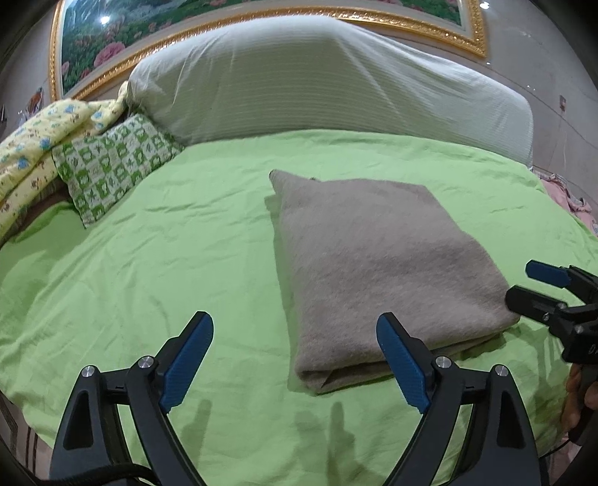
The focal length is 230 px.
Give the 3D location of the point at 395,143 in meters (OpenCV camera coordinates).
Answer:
(0.255, -0.271, 0.500)

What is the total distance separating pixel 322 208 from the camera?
248mm

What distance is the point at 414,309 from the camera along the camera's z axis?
0.529 ft

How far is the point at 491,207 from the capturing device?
1.082 ft

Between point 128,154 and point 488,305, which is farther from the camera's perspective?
point 128,154

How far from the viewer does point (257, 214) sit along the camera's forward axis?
34.8 cm

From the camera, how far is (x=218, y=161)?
1.675 feet

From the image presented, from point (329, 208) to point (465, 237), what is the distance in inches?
6.25

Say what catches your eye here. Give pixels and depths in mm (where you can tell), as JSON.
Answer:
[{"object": "large striped pillow", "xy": [318, 82], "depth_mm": 448}, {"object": "green patterned cushion", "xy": [112, 168], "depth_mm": 442}, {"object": "green sheet", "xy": [168, 262], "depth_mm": 280}, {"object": "yellow printed quilt", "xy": [34, 150]}]

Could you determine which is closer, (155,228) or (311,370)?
(311,370)

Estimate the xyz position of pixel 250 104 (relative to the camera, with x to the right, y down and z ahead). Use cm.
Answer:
(-11.4, -37.5, 50.3)

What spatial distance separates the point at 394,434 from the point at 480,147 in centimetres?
79.6

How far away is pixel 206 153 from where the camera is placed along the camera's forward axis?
54.8 cm

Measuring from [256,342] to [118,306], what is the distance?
7.50 inches

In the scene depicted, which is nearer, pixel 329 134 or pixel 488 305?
pixel 488 305

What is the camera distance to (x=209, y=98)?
0.499 metres

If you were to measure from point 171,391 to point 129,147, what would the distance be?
669 millimetres

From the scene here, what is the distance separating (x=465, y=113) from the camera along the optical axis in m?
0.460
